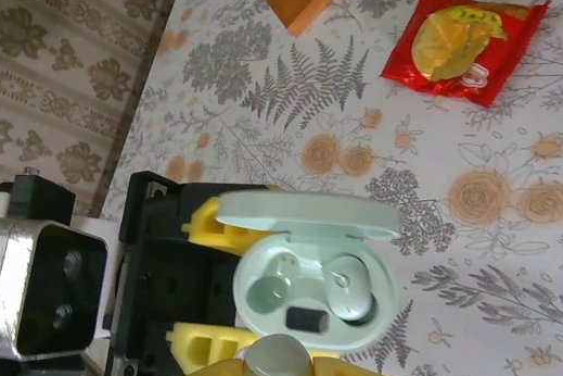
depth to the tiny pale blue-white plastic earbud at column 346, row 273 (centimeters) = 14.3
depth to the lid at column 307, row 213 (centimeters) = 11.9
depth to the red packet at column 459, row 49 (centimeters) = 31.8
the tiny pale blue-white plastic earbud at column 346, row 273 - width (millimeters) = 15
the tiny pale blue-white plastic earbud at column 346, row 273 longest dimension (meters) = 0.022
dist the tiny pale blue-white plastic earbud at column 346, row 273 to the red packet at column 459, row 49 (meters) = 0.256
